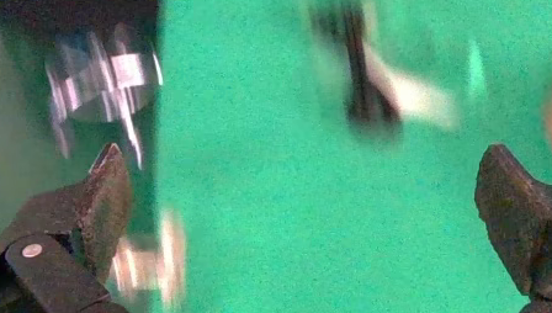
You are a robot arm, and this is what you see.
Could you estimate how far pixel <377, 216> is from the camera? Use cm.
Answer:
47.9 cm
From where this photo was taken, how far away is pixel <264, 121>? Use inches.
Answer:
21.0 in
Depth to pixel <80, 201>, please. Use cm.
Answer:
11.8 cm
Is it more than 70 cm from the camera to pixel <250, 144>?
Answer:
no
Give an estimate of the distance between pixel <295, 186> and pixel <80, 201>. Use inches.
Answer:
15.0 in
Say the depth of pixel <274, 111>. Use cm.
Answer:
53.8 cm
